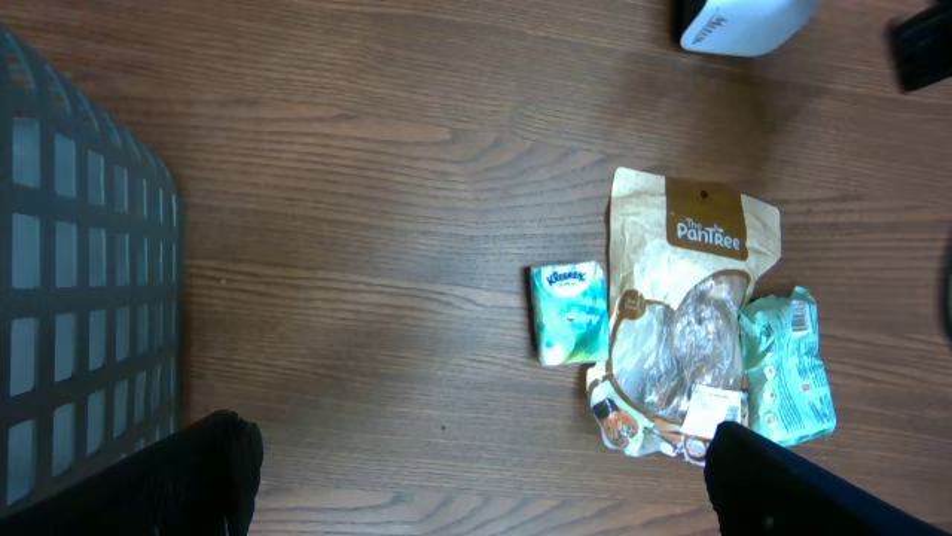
Suppose the image is cut down the middle and the two halves trade places. Would the green packet @ (786, 365) then sit in the left-hand half? Answer: yes
Which horizontal direction in the camera image points from the Kleenex pack @ (567, 310) toward the green packet @ (786, 365): right or left? Answer: right
